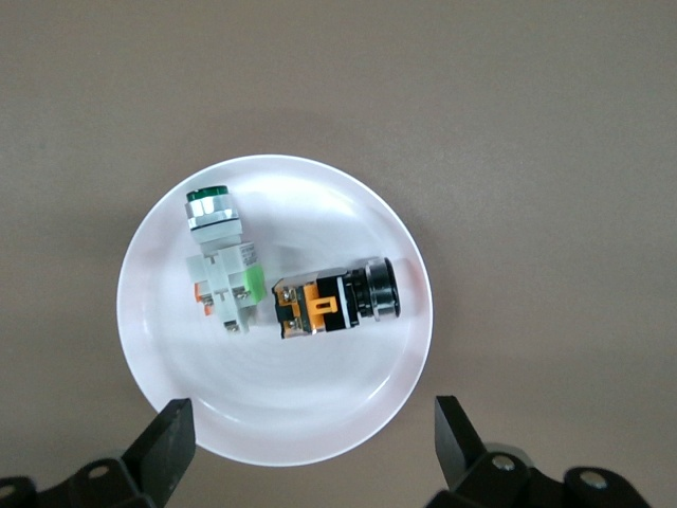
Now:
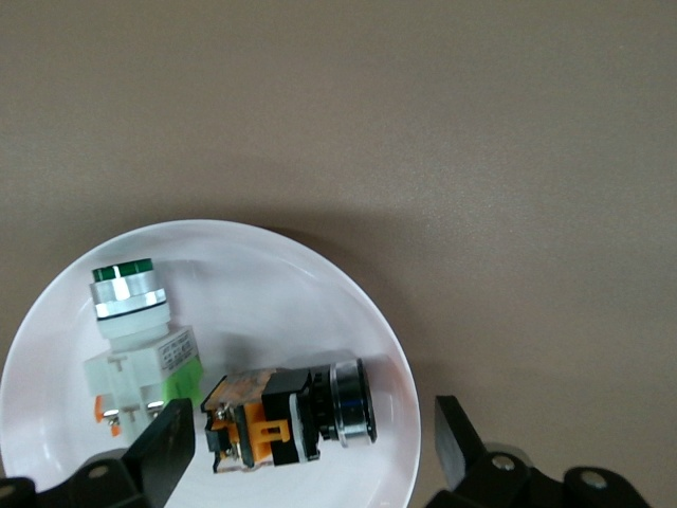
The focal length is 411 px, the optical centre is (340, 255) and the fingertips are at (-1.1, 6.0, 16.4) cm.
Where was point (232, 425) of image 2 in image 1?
[294, 303]
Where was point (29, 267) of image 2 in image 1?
[129, 201]
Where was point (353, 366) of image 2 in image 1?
[382, 262]
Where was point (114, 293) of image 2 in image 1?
[204, 209]
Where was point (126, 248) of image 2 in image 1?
[208, 179]
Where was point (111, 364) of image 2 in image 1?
[206, 259]
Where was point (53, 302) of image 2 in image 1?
[153, 223]
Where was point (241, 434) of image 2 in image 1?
[302, 308]
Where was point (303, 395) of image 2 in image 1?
[347, 278]
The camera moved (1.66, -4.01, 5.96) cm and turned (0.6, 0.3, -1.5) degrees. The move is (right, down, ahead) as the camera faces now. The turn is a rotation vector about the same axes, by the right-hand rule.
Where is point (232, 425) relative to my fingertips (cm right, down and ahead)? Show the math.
Same point in image 1: (294, 303)
Lens distortion: small
Corrected for the turn = (294, 303) rotated by (-0.6, -0.3, 1.5) degrees = (290, 306)
Disparity in y = 306 − 425 = -119 px
Pixels from centre = 306 − 255 = 51 px
Depth = (focal length × move down − pixels from centre × move ahead) / disparity = (411 × (-4.01) − 51 × 5.96) / (-119) = (-1648.11 − 303.96) / (-119) = -1952.07 / (-119) = 16.4 cm
Right of the camera = (x − centre x) × depth / focal length = (232 − 340) × 16.4 / 411 = -4.3 cm
Down from the camera = (y − centre y) × depth / focal length = (425 − 255) × 16.4 / 411 = 6.8 cm
From the fingertips = (right, down, depth) − fingertips = (-4.3, 6.8, 16.4) − (-1.1, 6.0, 16.4) = (-3.2, 0.8, 0.0) cm
Between the fingers? maybe
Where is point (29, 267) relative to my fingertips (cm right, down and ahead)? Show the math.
Same point in image 1: (129, 201)
Lens distortion: small
Corrected for the turn = (129, 201) rotated by (-0.6, -0.3, 1.5) degrees = (128, 200)
Disparity in x = 128 − 29 = 99 px
Pixels from centre = 128 − 340 = -212 px
Depth = (focal length × move right − pixels from centre × move ahead) / disparity = (411 × 1.66 − (-212) × 5.96) / 99 = (682.26 − (-1263.52)) / 99 = 1945.78 / 99 = 19.7 cm
Right of the camera ≈ -15.2 cm
Down from the camera ≈ 0.6 cm
From the fingertips = (right, down, depth) − fingertips = (-15.2, 0.6, 19.7) − (-1.1, 6.0, 16.4) = (-14.1, -5.4, 3.3) cm
Between the fingers? no
